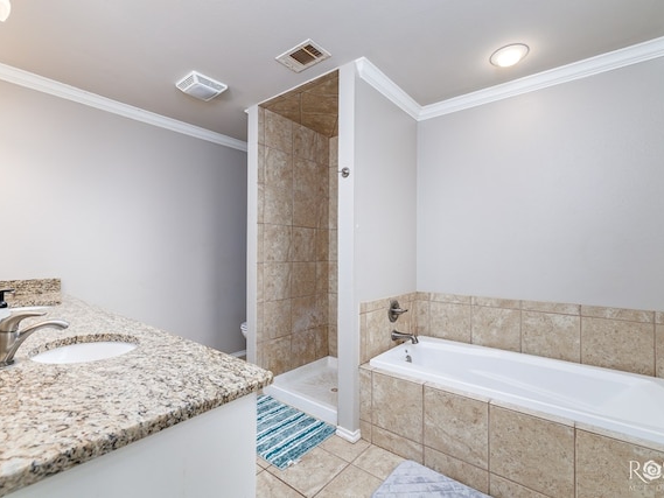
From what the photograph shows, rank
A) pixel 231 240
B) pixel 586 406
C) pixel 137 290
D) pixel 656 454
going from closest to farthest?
pixel 656 454 < pixel 586 406 < pixel 137 290 < pixel 231 240

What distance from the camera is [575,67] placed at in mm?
2022

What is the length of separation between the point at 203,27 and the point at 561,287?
2.66 metres

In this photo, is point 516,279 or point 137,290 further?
point 137,290

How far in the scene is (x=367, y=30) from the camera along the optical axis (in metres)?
1.73

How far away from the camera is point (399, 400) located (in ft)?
6.21

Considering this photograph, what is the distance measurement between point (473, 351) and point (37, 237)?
3133mm

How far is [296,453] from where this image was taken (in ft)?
6.15

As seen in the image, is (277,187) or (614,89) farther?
(277,187)

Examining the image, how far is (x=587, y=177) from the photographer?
79.2 inches

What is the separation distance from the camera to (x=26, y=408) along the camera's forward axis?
0.66 metres

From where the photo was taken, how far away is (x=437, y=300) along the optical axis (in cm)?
261

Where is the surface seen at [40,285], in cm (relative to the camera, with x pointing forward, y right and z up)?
(218, -200, -25)

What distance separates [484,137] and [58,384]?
8.89ft

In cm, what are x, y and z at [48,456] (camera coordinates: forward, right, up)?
(51, -45, -33)

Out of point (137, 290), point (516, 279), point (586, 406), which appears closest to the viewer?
point (586, 406)

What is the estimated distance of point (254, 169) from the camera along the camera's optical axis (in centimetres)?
262

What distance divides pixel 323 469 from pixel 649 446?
1.46 meters

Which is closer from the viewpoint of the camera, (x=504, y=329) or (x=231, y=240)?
(x=504, y=329)

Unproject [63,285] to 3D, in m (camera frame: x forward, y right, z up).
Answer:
(2.30, -1.94, -0.26)

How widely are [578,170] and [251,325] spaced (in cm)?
259

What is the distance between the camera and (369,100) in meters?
2.14

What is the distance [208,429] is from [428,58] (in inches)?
87.5
